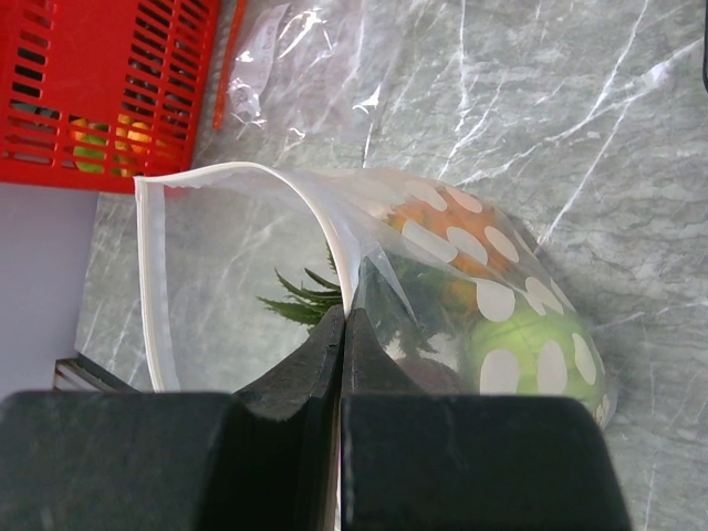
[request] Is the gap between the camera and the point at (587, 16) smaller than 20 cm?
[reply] no
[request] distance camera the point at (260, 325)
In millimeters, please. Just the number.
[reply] 491
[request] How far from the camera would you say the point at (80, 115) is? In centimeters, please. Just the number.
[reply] 43.9
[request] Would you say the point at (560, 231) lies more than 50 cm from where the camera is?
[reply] no
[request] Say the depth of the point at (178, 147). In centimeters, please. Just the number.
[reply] 55.1
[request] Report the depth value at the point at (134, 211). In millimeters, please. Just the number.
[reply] 661
